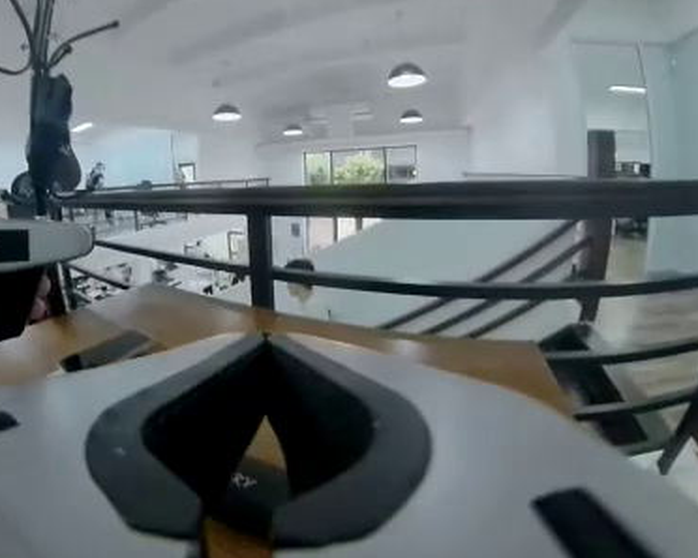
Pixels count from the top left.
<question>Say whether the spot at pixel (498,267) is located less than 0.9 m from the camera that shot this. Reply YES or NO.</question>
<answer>NO</answer>
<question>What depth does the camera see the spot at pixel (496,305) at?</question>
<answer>2.11 m</answer>
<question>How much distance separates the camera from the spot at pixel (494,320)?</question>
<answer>2.11 m</answer>
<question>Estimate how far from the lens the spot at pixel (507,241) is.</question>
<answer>2.02 m</answer>
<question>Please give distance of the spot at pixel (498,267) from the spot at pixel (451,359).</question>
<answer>1.74 m</answer>
